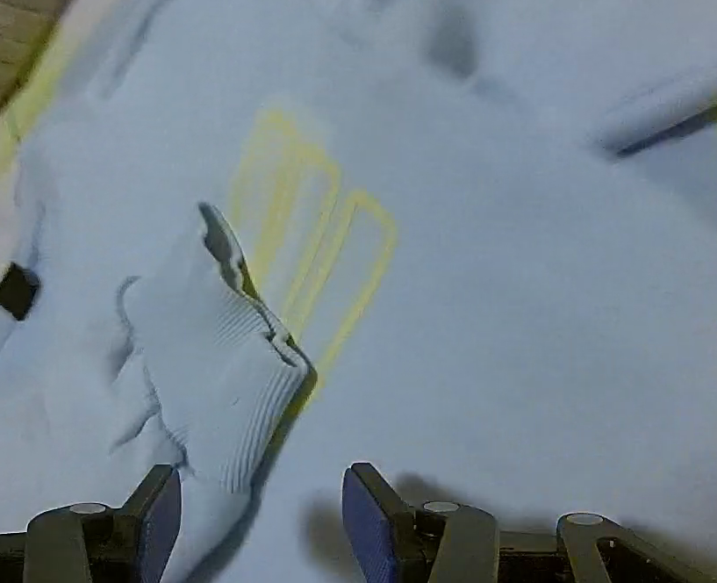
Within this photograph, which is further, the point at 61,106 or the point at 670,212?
the point at 61,106

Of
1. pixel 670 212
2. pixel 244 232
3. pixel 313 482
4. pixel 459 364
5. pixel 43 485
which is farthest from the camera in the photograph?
pixel 43 485

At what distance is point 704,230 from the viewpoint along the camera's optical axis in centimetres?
14.6

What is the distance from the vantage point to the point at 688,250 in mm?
147

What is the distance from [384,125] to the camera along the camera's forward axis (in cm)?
21.2

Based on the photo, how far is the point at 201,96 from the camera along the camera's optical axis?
28.0 centimetres

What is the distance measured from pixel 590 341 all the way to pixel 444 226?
0.055 metres

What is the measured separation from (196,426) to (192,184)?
0.107 metres

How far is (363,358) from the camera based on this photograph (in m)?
0.196

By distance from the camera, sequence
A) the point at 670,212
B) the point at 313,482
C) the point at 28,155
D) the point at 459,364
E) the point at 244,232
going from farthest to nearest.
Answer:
the point at 28,155 → the point at 244,232 → the point at 313,482 → the point at 459,364 → the point at 670,212

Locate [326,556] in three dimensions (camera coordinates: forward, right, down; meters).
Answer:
(0.194, -0.009, 0.083)

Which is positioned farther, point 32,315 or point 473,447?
point 32,315

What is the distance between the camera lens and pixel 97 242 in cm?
32.5

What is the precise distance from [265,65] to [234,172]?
4.7 centimetres

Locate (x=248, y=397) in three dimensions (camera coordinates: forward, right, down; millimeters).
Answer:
(220, -37, 36)

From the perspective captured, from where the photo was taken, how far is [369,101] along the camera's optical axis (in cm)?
21.8

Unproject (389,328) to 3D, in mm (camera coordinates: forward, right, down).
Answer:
(191, 9, 11)

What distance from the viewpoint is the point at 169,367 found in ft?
0.831

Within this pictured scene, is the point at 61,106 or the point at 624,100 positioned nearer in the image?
the point at 624,100

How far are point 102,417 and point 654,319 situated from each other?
0.823ft

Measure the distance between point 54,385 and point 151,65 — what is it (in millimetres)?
187

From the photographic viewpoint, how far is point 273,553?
0.681ft

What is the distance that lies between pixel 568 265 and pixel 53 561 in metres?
0.136
